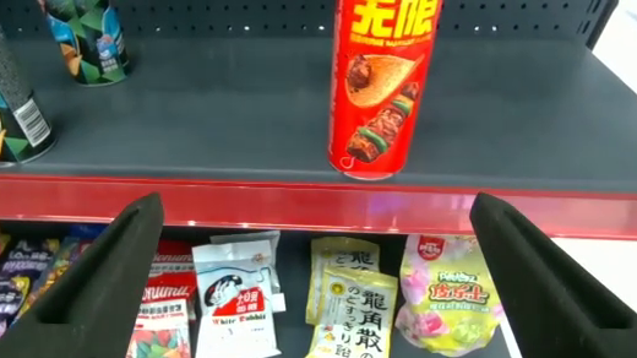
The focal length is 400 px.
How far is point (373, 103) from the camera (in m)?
0.274
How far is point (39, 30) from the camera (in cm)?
55.1
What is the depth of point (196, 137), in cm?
37.2
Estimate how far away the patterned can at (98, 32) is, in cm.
41.9
